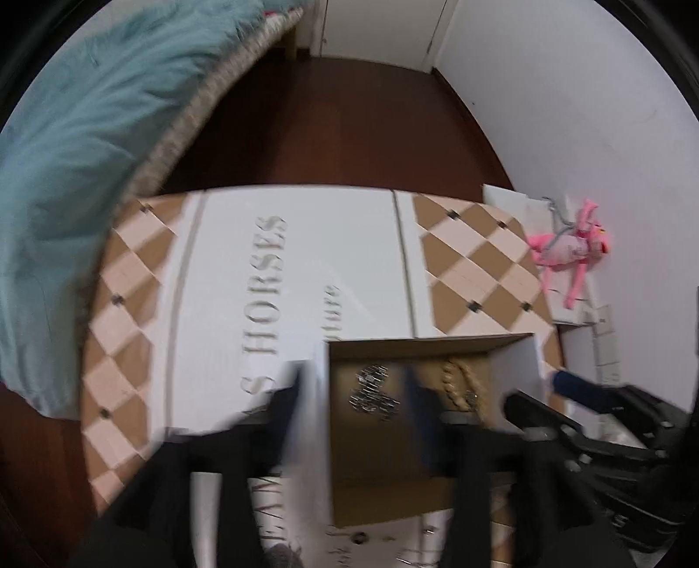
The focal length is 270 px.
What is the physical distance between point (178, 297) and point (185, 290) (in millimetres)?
10

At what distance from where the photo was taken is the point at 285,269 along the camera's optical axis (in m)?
0.247

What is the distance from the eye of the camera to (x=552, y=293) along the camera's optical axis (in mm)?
614

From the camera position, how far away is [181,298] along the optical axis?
21.9 cm

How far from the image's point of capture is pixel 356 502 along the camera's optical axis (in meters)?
0.147

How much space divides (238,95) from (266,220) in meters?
1.378

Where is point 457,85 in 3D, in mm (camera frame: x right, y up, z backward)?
(688, 1368, -1230)

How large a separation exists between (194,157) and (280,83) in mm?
766

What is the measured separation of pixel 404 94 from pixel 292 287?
1638 mm

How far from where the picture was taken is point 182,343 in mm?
205

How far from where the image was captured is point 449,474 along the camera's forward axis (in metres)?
0.070

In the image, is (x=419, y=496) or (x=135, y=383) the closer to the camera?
(x=419, y=496)

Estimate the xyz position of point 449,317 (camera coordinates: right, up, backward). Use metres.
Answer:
(0.099, -0.020, -0.256)

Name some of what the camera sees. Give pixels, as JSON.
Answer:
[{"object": "open cardboard box", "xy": [415, 350]}]

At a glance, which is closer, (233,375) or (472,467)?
(472,467)

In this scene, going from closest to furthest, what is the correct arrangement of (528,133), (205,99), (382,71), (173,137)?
(173,137) → (205,99) → (528,133) → (382,71)

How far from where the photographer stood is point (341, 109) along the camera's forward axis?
1.079m

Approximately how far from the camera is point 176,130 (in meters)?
0.325
